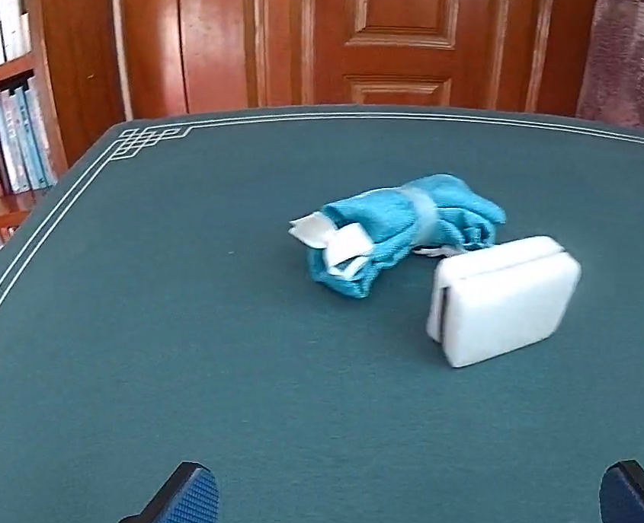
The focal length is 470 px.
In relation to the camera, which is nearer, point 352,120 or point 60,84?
point 352,120

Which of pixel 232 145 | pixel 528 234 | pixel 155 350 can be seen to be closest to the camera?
pixel 155 350

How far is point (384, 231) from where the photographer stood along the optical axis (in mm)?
220

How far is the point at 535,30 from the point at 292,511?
85.3cm

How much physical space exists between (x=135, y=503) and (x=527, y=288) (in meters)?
0.18

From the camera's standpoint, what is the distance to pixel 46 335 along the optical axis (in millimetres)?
233

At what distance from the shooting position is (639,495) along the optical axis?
0.237 feet

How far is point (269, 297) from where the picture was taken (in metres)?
0.24

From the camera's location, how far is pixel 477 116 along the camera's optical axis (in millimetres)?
441

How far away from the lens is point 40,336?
0.761ft

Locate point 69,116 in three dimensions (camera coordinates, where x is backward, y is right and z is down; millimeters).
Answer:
(-645, -406, -239)

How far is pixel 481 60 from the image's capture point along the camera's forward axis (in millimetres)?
757

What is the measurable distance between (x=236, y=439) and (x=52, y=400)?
10.2cm

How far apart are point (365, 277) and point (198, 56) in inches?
28.23

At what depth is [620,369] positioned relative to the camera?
0.608 feet

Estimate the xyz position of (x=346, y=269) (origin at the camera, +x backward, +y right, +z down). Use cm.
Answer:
(-21.9, 1.1, 0.4)

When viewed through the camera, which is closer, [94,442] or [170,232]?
[94,442]
